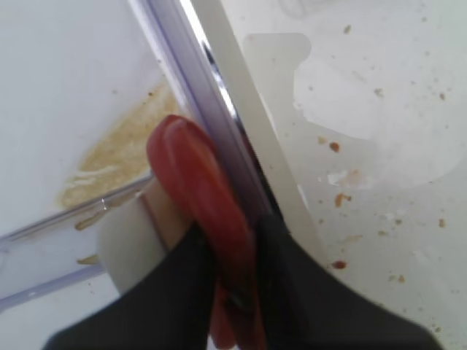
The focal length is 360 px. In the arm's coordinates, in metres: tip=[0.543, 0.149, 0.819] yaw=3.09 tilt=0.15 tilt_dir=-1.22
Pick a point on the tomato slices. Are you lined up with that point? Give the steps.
Tomato slices: at (200, 212)
Spot straight below the gripper: (237, 240)
Gap right in the picture ≈ -0.010 m
Gap up in the picture ≈ 0.015 m
Picture right, in the arm's axes = (cos(yaw), sin(yaw)) = (cos(3.09), sin(3.09)) = (-0.999, 0.052)
Picture up, in the arm's axes = (-sin(yaw), cos(yaw)) = (-0.052, -0.999)
Move = gap right * picture right + gap up * picture up = -0.010 * (-0.999, 0.052) + 0.015 * (-0.052, -0.999) = (0.009, -0.016) m
Target = tip + move = (0.543, 0.149) + (0.009, -0.016) = (0.552, 0.133) m
Distance to move = sqrt(0.009^2 + (-0.016)^2) = 0.018 m
Lined up (within 0.02 m)? 0.018 < 0.02, so yes
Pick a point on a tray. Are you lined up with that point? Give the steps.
Tray: at (241, 138)
Spot straight below the gripper: (237, 240)
Gap right in the picture ≈ 0.001 m
Gap up in the picture ≈ 0.028 m
Picture right, in the arm's axes = (cos(yaw), sin(yaw)) = (cos(3.09), sin(3.09)) = (-0.999, 0.052)
Picture up, in the arm's axes = (-sin(yaw), cos(yaw)) = (-0.052, -0.999)
Move = gap right * picture right + gap up * picture up = 0.001 * (-0.999, 0.052) + 0.028 * (-0.052, -0.999) = (-0.002, -0.028) m
Target = tip + move = (0.543, 0.149) + (-0.002, -0.028) = (0.541, 0.121) m
Distance to move = sqrt((-0.002)^2 + (-0.028)^2) = 0.028 m
Lined up (within 0.02 m)? 0.028 >= 0.02, so no
